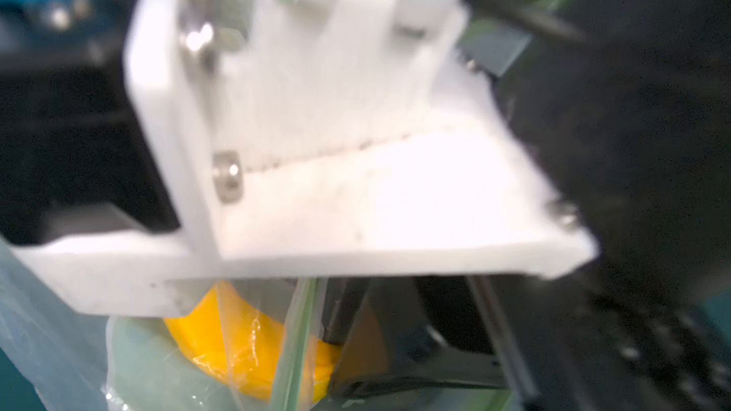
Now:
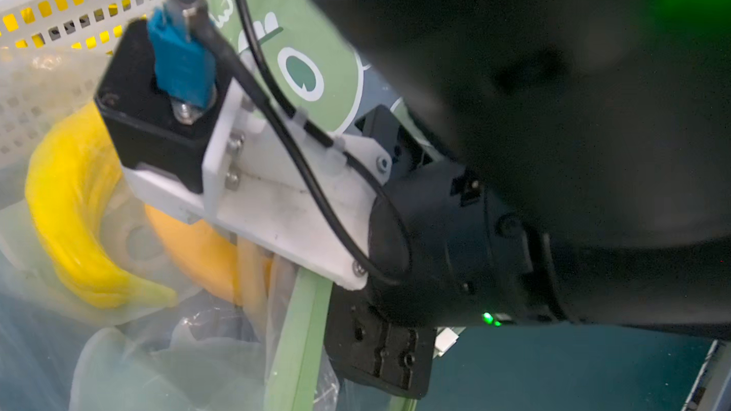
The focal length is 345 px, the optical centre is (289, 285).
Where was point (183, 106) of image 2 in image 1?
moved
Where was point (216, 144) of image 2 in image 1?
moved
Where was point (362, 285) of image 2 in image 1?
moved
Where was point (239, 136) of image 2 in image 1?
moved
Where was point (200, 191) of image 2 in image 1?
moved
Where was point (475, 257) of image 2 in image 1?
moved
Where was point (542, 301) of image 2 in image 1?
moved
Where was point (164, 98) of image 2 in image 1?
moved
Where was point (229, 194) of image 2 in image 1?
moved
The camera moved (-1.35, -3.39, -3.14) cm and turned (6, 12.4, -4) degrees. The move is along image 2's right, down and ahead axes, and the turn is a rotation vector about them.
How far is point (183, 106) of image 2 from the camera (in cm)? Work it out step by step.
In image 1: it moved, so can't triangulate
Estimated depth ≈ 8.2 cm
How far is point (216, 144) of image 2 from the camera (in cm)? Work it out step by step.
In image 1: it moved, so can't triangulate
Estimated depth ≈ 8.2 cm
